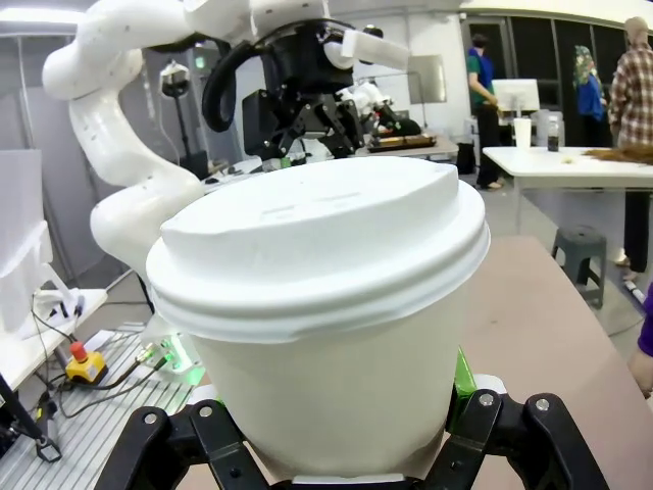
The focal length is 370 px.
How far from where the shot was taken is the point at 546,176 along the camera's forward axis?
1.255m

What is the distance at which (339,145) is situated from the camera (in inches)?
16.03

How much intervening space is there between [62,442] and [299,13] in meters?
0.844

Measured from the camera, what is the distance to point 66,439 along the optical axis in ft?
1.855

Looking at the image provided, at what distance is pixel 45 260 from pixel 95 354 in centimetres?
35.8

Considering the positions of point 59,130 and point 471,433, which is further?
point 59,130

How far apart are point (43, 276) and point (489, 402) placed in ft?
3.498

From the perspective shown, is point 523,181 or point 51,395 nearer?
point 51,395

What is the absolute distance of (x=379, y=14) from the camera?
17.001ft

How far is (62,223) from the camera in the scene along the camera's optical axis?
2949mm

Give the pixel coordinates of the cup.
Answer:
(316, 306)

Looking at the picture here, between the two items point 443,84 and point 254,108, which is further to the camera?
point 443,84

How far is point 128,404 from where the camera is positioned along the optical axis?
66.0 centimetres

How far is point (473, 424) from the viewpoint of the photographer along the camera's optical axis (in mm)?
87

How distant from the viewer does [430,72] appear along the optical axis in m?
5.412

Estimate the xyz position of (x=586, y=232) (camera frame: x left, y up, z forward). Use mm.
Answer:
(-1506, 122, 1791)

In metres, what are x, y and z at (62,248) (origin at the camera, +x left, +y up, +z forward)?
(2.538, 0.046, 2.960)

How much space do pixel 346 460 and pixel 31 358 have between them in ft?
3.054
